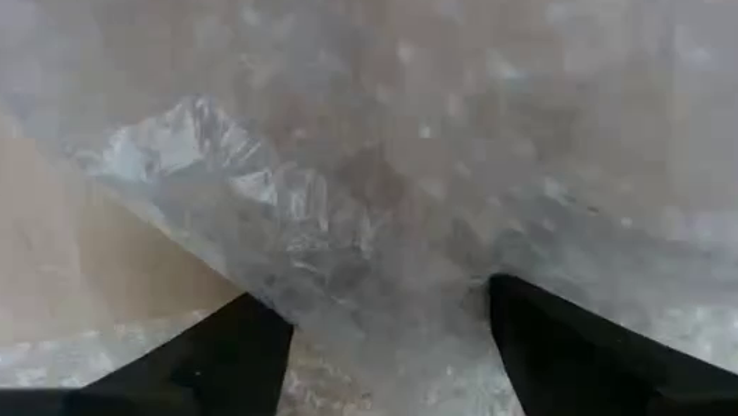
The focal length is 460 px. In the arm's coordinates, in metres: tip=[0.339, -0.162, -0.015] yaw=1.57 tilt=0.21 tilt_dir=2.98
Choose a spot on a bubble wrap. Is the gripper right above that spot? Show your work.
Bubble wrap: at (372, 261)
Where the gripper would land: (396, 295)
Error right in the image ≈ -0.007 m
Error up in the image ≈ 0.012 m
Image right, in the arm's axes = (cos(yaw), sin(yaw)) = (cos(1.57), sin(1.57)) = (0.001, 1.000)
Image up, in the arm's axes = (-sin(yaw), cos(yaw)) = (-1.000, 0.001)
Move = error right × image right + error up × image up = -0.007 × (0.001, 1.000) + 0.012 × (-1.000, 0.001) = (-0.012, -0.007) m
New position = tip + move = (0.339, -0.162) + (-0.012, -0.007) = (0.327, -0.169) m
Distance to move = √((-0.012)² + (-0.007)²) = 0.014 m
Lined up (within 0.02 m)? 0.014 < 0.02, so yes
